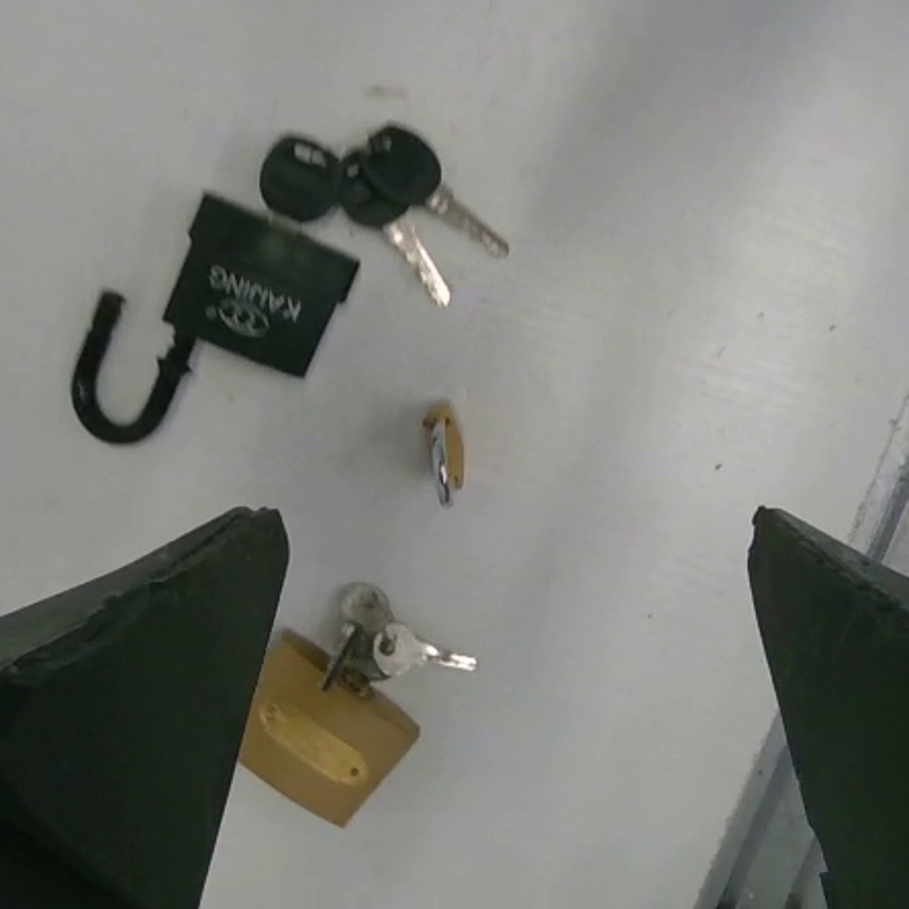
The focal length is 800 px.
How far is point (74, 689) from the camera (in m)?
0.08
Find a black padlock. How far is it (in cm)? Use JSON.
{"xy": [258, 295], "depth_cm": 27.3}
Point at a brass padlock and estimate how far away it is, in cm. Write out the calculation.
Location: (321, 746)
Endpoints: (276, 787), (349, 688)
Span in the image = √((349 - 276)² + (787 - 688)²) = 123 px
Real span ≈ 4.8 cm
Depth = focal length · real span / span in the image = 800 · 4.8 / 123 = 31.2 cm
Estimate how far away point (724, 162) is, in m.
0.30
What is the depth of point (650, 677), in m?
0.33
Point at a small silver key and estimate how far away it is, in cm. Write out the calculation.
Location: (376, 213)
Endpoints: (344, 173), (449, 288)
Span in the image = √((449 - 344)² + (288 - 173)²) = 156 px
Real span ≈ 5.5 cm
Depth = focal length · real span / span in the image = 800 · 5.5 / 156 = 28.2 cm
